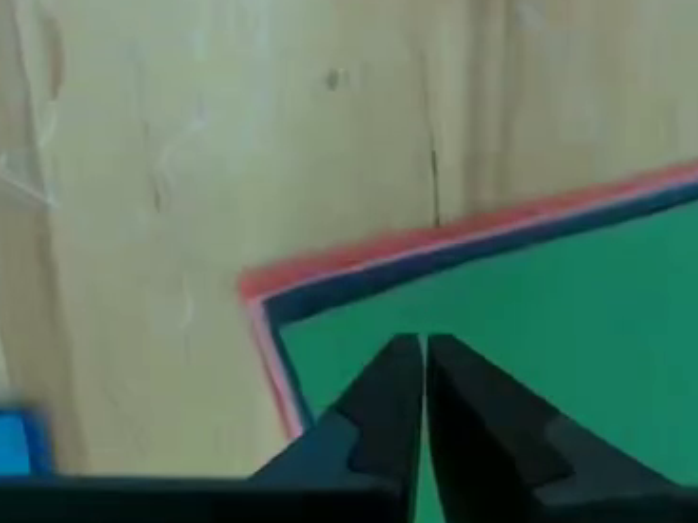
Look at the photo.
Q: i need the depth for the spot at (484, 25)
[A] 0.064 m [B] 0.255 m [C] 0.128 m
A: C
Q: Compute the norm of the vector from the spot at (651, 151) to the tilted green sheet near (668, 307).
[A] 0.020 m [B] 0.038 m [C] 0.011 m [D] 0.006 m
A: B
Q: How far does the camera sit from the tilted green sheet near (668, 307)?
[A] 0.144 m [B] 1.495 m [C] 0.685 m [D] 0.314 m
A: A
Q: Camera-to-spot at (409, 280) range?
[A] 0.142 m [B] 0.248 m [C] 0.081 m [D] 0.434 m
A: A
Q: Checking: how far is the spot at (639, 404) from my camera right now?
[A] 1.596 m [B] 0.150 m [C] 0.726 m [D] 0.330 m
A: B
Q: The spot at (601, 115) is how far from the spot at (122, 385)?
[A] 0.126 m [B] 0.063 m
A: A
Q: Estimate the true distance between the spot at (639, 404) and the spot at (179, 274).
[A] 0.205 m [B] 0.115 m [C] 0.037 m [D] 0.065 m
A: B
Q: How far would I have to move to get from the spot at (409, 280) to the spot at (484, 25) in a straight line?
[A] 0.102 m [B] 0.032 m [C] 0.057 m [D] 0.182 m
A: C
